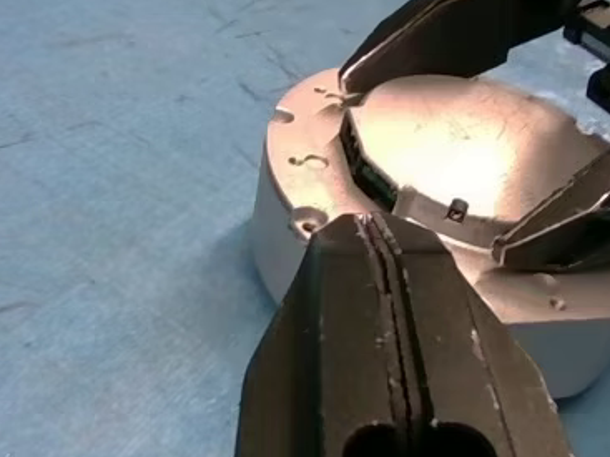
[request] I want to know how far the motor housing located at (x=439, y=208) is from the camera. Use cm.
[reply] 12.6 cm.
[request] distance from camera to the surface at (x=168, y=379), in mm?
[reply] 132 mm.
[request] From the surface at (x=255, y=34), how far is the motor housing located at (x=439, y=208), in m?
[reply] 0.180 m.
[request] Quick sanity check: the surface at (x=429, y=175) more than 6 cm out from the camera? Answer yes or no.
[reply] Yes.
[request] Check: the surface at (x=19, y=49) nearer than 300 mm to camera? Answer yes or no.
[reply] Yes.
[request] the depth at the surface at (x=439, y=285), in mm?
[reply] 75 mm.
